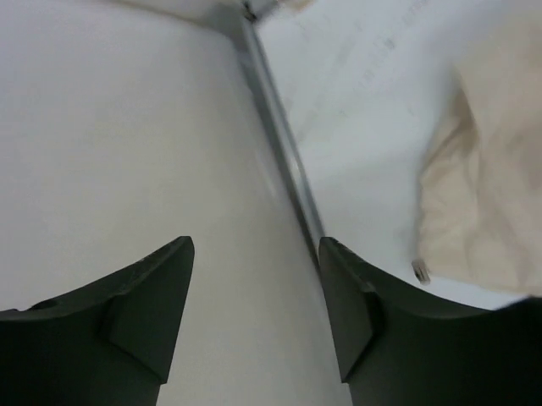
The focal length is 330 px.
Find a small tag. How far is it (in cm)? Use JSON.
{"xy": [421, 271], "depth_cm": 29.7}
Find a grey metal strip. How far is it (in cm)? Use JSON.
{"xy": [289, 161], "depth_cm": 36.8}
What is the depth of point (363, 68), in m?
0.285
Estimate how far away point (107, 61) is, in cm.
28.0
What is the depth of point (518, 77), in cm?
22.4
